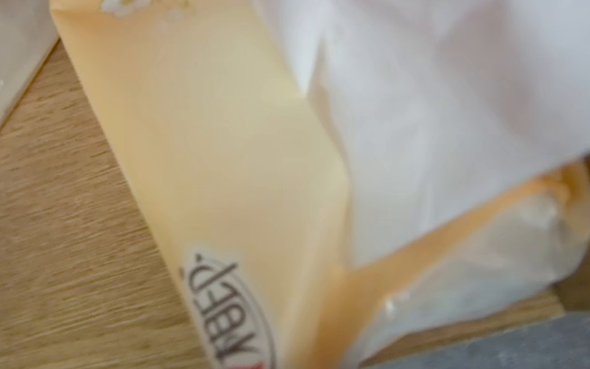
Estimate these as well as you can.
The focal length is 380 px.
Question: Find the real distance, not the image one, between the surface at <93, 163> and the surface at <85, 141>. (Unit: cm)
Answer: Just about 1.1 centimetres.

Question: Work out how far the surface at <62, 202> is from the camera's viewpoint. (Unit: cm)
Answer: Its depth is about 14.9 centimetres.

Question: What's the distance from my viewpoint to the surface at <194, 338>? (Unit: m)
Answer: Around 0.128 metres.

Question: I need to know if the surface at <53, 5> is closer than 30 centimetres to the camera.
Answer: Yep.

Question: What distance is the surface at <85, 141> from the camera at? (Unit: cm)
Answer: About 15.5 centimetres from the camera.

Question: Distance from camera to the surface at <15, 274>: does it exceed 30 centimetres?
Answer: Nope.

